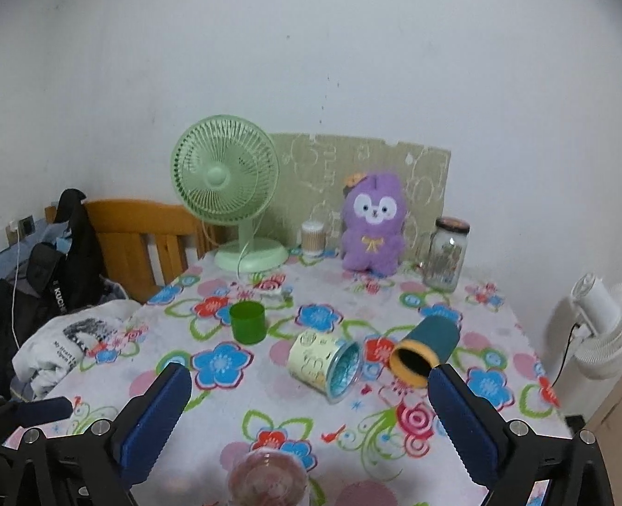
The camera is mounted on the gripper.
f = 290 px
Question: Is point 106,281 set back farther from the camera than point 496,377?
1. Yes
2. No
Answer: 1.

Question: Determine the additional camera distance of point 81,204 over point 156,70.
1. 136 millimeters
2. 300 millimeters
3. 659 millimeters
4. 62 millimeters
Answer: 1.

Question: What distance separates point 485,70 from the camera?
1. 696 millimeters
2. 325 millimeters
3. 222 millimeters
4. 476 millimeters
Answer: 4.

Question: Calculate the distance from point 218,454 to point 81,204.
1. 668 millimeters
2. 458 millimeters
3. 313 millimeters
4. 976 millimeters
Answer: 4.

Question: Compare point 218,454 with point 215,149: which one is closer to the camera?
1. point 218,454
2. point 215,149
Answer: 1.

